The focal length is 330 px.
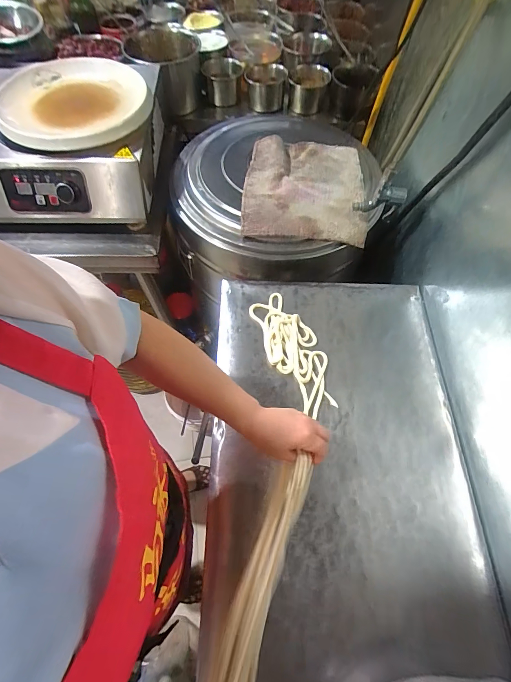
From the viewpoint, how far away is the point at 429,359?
0.59 meters

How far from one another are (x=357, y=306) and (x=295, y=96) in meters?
0.69

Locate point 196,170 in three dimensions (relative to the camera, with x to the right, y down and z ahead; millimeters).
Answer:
(-132, -378, 750)

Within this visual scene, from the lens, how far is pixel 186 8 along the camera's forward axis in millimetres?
1042

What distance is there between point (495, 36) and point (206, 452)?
125.8 cm

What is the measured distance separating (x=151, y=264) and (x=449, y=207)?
0.60 metres

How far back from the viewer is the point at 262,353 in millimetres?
579

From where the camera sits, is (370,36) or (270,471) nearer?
(270,471)

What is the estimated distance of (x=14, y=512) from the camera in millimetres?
182

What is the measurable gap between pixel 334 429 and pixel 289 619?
262mm

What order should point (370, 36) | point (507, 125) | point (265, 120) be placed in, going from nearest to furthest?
point (507, 125), point (265, 120), point (370, 36)

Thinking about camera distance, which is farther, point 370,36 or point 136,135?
point 370,36

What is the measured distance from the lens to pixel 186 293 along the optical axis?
129.1 cm

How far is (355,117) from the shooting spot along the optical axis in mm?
935

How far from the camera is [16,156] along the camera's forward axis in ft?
2.09

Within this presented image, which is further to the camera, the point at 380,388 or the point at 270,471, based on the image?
the point at 380,388

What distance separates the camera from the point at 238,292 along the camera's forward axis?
65.4 centimetres

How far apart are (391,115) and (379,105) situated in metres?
0.06

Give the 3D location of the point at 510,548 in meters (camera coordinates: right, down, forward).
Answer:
(0.341, 0.278, 0.427)

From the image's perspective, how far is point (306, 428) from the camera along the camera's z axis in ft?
1.30

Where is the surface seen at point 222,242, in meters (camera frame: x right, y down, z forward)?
(-0.067, -0.198, 0.677)

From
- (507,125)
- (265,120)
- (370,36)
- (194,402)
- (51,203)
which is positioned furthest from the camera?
(370,36)

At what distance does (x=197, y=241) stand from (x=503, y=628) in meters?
0.80
